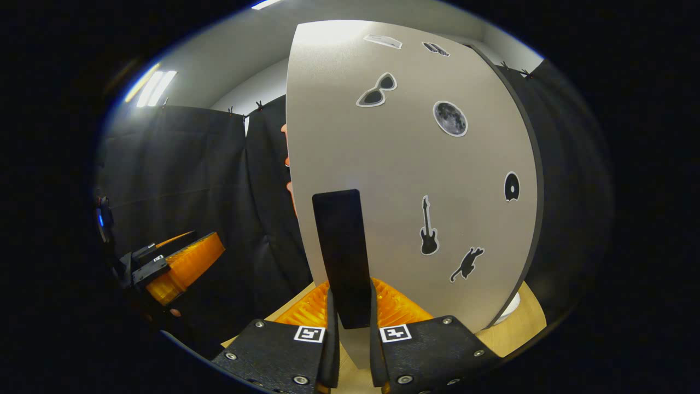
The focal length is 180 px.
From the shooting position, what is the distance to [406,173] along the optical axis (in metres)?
0.15

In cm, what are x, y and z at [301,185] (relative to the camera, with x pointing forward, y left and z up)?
(14.7, 4.4, 1.5)

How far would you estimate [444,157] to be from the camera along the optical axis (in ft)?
0.47

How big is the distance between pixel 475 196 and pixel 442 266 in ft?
0.30

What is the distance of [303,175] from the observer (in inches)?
5.79

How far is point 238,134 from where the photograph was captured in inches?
33.38

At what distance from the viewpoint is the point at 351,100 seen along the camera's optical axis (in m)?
0.14

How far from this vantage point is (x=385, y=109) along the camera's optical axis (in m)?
0.14

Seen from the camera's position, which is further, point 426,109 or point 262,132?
point 262,132

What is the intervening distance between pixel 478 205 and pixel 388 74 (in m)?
0.18

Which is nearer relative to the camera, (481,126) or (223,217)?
(481,126)

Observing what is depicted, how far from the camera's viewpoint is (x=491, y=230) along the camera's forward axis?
0.500 ft

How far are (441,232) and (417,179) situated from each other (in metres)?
0.07

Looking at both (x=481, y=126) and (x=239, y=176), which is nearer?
(x=481, y=126)

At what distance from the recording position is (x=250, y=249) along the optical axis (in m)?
0.84

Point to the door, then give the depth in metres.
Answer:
(410, 180), 0.149 metres

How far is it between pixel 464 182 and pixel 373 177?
93 mm

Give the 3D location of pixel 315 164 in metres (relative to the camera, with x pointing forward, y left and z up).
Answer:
(0.148, 0.031, 0.036)
